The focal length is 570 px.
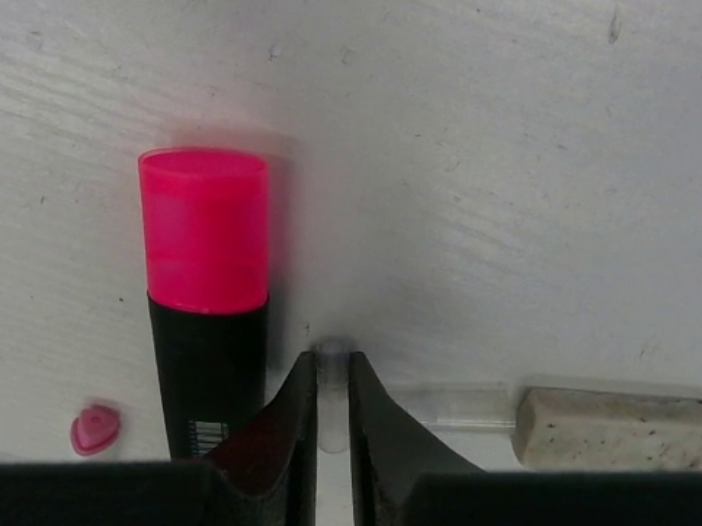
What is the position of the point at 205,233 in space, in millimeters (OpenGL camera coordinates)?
(-29, 6, -114)

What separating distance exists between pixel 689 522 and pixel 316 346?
4.68 inches

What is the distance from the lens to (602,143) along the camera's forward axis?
4.77 inches

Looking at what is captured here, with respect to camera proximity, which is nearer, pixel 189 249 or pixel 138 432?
pixel 189 249

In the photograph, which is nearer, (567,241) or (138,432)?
(567,241)

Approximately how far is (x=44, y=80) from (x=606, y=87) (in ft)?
0.373

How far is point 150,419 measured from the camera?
0.522 feet

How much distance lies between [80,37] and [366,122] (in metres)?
0.059

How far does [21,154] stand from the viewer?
12.3 cm

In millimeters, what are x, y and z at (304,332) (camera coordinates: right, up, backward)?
(-12, -18, -144)

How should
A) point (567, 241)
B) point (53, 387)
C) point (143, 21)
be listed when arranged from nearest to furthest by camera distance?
point (143, 21)
point (567, 241)
point (53, 387)

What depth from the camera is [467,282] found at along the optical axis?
0.138m

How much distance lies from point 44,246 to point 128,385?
0.044m

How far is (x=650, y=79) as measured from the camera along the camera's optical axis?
11.5cm

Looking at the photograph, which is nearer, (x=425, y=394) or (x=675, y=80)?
(x=675, y=80)

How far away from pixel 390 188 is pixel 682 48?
0.206ft

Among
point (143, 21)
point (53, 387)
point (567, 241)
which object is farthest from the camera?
point (53, 387)

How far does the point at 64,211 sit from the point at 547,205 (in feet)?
0.357

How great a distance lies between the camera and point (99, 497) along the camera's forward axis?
3.2 centimetres

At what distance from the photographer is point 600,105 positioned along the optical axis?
0.385 feet

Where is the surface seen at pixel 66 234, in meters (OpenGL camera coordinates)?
(-0.067, 0.007, -0.132)

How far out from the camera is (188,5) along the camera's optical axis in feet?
0.356

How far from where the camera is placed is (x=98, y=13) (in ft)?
0.358
